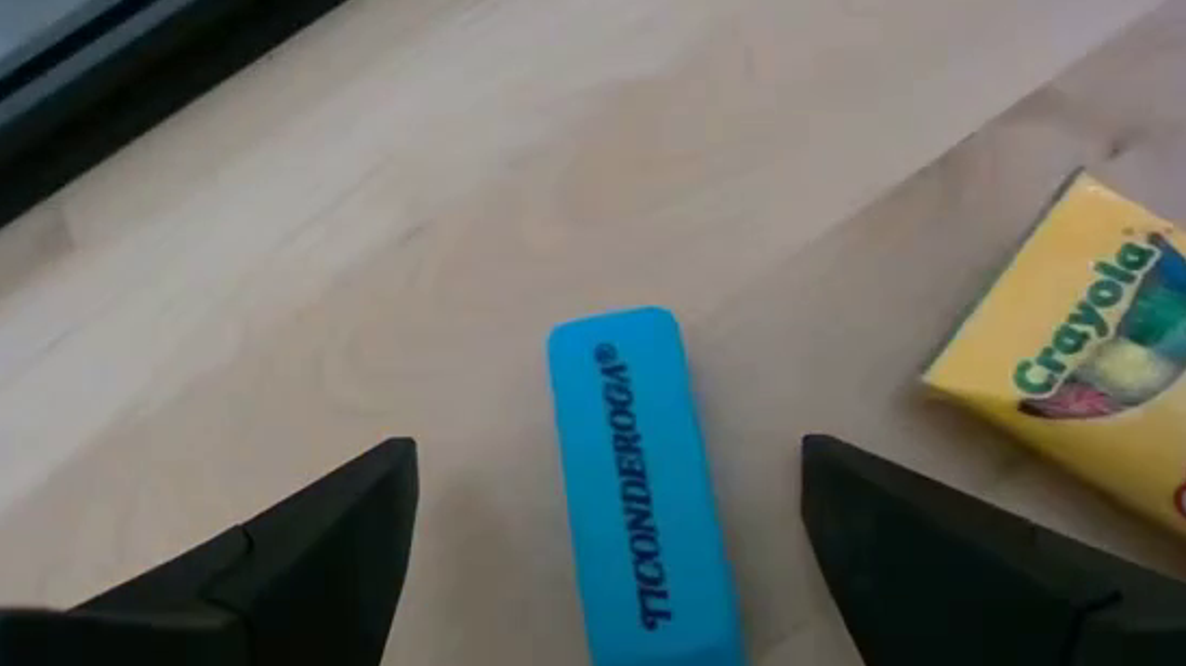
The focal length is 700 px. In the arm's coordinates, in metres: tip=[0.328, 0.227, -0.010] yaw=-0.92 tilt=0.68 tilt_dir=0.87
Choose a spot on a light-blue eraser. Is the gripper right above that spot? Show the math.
Light-blue eraser: pixel (646, 507)
Spot straight below the gripper: (603, 460)
Error right in the image ≈ 0.006 m
Error up in the image ≈ -0.008 m
Image right, in the arm's axes = (cos(yaw), sin(yaw)) = (cos(-0.92), sin(-0.92)) = (0.606, -0.796)
Image up, in the arm's axes = (-sin(yaw), cos(yaw)) = (0.796, 0.606)
Move = error right · image right + error up · image up = 0.006 · (0.606, -0.796) + (-0.008) · (0.796, 0.606) = (-0.003, -0.010) m
Target = tip + move = (0.328, 0.227) + (-0.003, -0.010) = (0.325, 0.217) m
Distance to move = √((-0.003)² + (-0.010)²) = 0.010 m
Lined up (within 0.02 m)? 0.010 < 0.02, so yes
